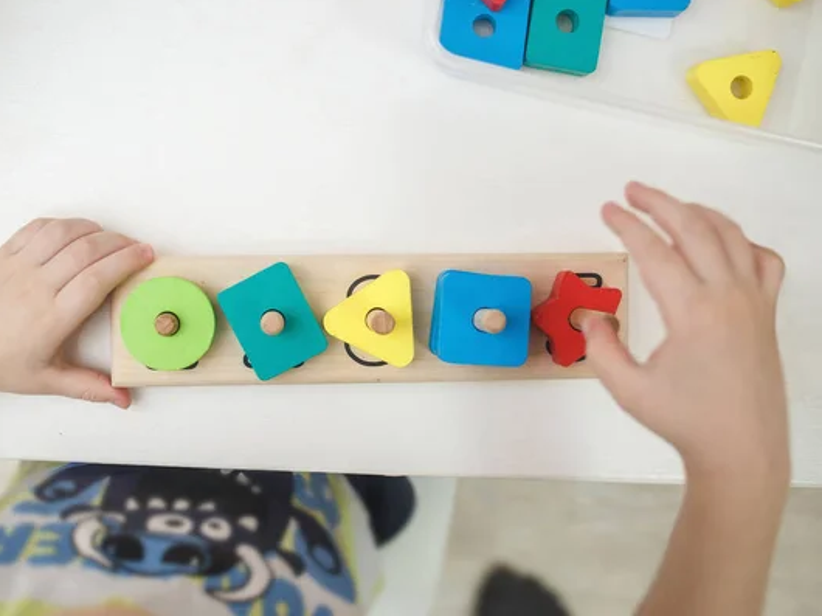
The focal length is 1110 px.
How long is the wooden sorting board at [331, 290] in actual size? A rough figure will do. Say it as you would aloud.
twenty-four centimetres

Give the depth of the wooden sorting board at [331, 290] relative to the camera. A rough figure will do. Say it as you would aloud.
fifty-one centimetres

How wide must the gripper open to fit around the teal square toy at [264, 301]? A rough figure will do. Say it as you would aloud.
five centimetres

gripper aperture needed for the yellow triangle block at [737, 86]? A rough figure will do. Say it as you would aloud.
four centimetres

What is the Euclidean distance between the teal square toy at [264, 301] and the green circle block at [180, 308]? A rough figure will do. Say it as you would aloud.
four centimetres

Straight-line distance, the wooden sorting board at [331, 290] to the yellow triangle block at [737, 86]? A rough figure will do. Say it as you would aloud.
twenty-two centimetres

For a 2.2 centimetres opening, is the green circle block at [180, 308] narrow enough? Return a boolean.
false

